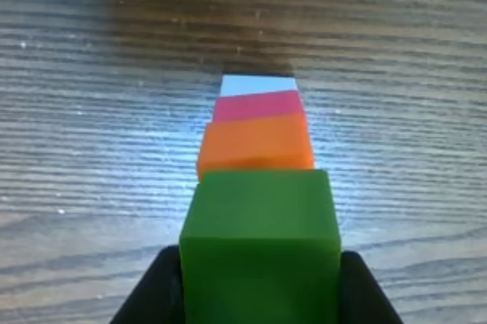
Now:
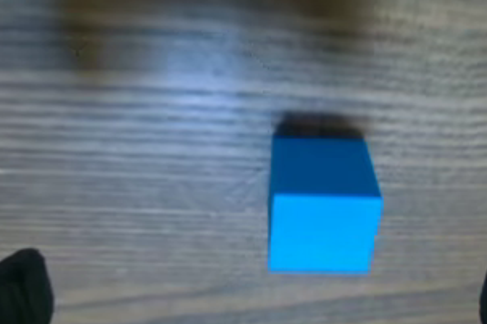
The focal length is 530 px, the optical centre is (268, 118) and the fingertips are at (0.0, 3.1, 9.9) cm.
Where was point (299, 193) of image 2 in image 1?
out of view
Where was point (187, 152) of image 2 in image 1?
out of view
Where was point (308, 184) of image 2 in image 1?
out of view
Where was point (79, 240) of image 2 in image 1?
[383, 179]
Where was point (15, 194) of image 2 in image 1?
[347, 132]
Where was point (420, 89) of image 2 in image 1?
out of view
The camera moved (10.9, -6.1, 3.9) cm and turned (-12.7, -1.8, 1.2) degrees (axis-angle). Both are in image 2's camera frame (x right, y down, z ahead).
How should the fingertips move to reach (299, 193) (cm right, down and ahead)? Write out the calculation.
Same point in image 1: out of view, so can't triangulate
Estimated depth: about 12.4 cm
Right of the camera = (x - centre x) * depth / focal length = (299 - 268) * 12.4 / 530 = 0.7 cm
Down from the camera = (y - centre y) * depth / focal length = (193 - 118) * 12.4 / 530 = 1.8 cm
From the fingertips = (right, down, depth) - fingertips = (0.7, 1.8, 12.4) - (0.0, 3.1, 9.9) = (0.7, -1.3, 2.5) cm
Between the fingers? no
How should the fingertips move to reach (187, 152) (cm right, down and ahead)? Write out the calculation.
Same point in image 1: out of view, so can't triangulate
Estimated depth: about 14.7 cm
Right of the camera = (x - centre x) * depth / focal length = (187 - 268) * 14.7 / 530 = -2.2 cm
Down from the camera = (y - centre y) * depth / focal length = (152 - 118) * 14.7 / 530 = 0.9 cm
From the fingertips = (right, down, depth) - fingertips = (-2.2, 0.9, 14.7) - (0.0, 3.1, 9.9) = (-2.2, -2.2, 4.8) cm
Between the fingers? no
